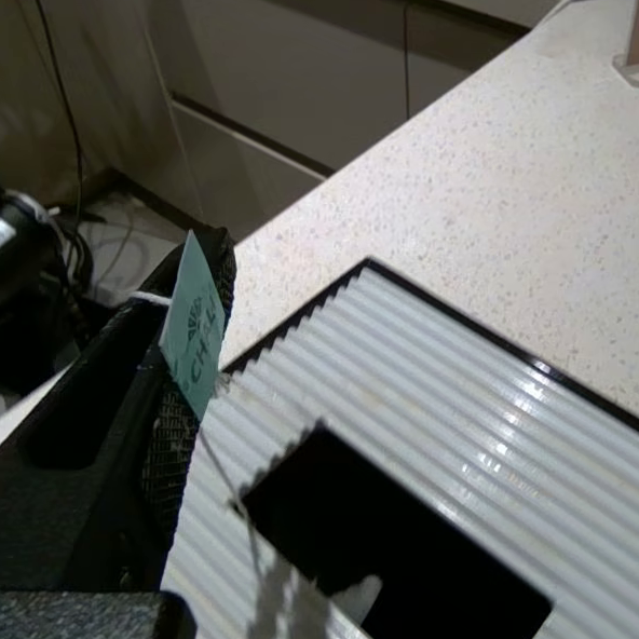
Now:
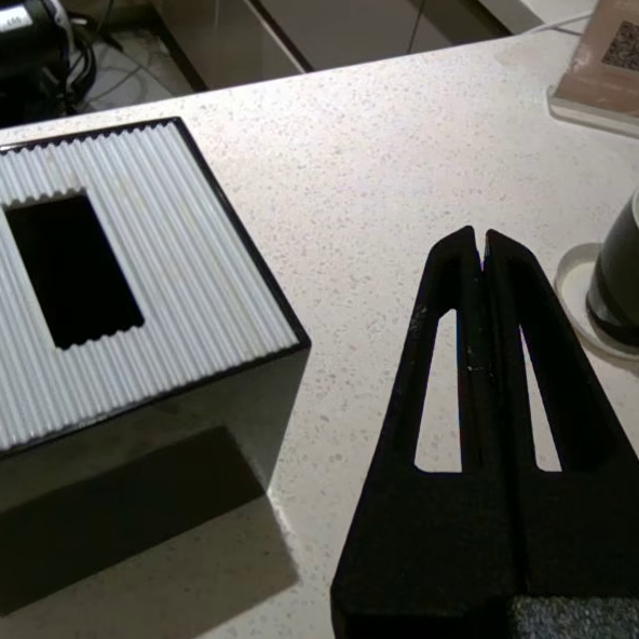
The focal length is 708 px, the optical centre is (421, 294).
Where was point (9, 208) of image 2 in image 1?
[241, 504]
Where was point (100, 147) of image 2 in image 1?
[301, 347]
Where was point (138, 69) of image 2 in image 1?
[130, 232]
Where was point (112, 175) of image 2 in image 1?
[344, 381]
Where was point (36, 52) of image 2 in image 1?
[30, 259]
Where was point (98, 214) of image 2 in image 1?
[364, 451]
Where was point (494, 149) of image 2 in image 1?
[603, 146]
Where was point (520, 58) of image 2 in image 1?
[564, 43]
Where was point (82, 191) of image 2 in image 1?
[319, 425]
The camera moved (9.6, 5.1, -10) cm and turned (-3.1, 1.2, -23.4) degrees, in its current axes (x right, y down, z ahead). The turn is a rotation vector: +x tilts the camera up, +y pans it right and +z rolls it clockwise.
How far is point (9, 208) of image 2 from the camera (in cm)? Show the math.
In image 1: (241, 504)
Lens distortion: small
Without the rotation = (241, 504) rotated by (3.1, -1.2, 23.4) degrees = (167, 374)
Shift in y = 374 − 208 = 166 px
Pixels from centre = 374 − 294 = 80 px
Depth = (focal length × move down − pixels from centre × move ahead) ÷ shift = (708 × 5.1 − 80 × (-10)) ÷ 166 = (3610.8 − (-800)) ÷ 166 = 4410.8 ÷ 166 = 26.6 cm
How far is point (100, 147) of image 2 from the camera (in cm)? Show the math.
In image 1: (301, 347)
Lens distortion: small
Without the rotation = (301, 347) rotated by (3.1, -1.2, 23.4) degrees = (283, 255)
Shift in x = 283 − 100 = 183 px
Pixels from centre = 283 − 421 = -138 px
Depth = (focal length × move right − pixels from centre × move ahead) ÷ shift = (708 × 9.6 − (-138) × (-10)) ÷ 183 = (6796.8 − 1380) ÷ 183 = 5416.8 ÷ 183 = 29.6 cm
